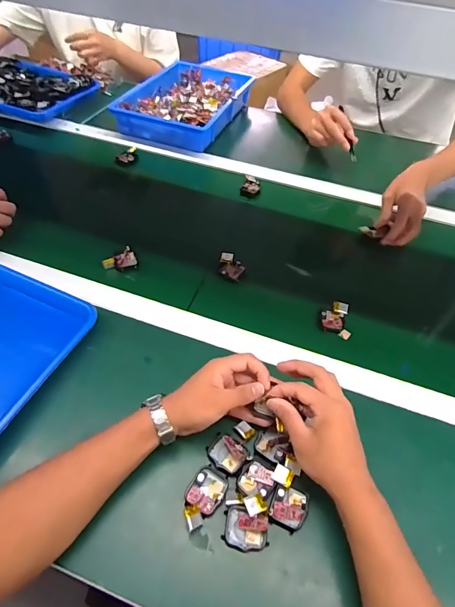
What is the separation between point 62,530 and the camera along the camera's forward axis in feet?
1.198

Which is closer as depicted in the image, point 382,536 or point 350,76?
point 382,536

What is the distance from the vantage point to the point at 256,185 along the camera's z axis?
2.577 ft

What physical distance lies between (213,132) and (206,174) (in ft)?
0.361

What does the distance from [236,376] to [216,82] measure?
906 millimetres

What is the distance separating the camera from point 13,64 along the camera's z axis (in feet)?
3.286

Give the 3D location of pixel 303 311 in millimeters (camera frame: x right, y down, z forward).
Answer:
(128, 13, 637)

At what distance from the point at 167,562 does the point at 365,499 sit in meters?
0.205

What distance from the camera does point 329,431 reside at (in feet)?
1.243

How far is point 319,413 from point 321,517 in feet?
0.394

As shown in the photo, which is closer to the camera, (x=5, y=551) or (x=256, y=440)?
(x=5, y=551)

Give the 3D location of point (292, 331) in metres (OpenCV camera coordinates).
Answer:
(0.110, 0.048, 0.641)

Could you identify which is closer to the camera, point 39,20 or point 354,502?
point 354,502

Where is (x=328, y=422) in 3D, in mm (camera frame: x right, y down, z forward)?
(101, 119, 380)

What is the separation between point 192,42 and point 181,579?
2.788m

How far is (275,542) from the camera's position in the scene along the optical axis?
1.291 feet

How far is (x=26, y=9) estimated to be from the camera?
1.045 meters

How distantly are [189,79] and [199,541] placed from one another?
3.533ft

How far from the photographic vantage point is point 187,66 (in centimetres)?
106.9

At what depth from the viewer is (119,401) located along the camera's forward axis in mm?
555

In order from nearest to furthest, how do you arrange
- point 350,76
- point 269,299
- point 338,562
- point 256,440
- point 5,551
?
point 5,551 < point 338,562 < point 256,440 < point 269,299 < point 350,76

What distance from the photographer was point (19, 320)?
63.8cm

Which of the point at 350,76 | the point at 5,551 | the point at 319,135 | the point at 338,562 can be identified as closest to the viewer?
the point at 5,551
